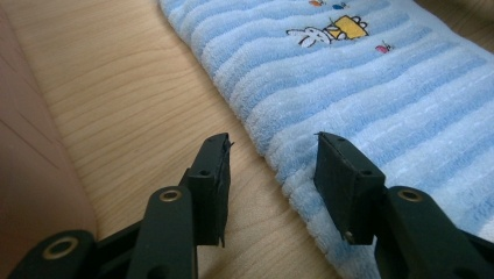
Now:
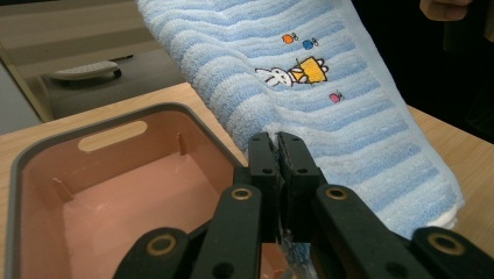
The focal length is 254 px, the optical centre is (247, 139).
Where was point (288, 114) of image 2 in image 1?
moved
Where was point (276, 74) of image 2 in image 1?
moved
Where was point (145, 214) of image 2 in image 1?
out of view
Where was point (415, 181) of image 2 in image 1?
out of view
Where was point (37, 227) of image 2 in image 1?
out of view
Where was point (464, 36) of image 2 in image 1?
out of view
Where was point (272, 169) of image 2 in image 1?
on the gripper
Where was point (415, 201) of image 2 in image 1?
out of view
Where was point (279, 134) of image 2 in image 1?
moved
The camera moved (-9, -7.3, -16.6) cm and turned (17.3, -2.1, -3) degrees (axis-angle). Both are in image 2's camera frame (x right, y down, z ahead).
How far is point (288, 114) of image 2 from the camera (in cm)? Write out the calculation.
Same point in image 1: it moved, so can't triangulate
Estimated depth ≈ 16.4 cm
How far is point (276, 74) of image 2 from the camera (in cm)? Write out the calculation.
Same point in image 1: it moved, so can't triangulate
Estimated depth ≈ 18.3 cm
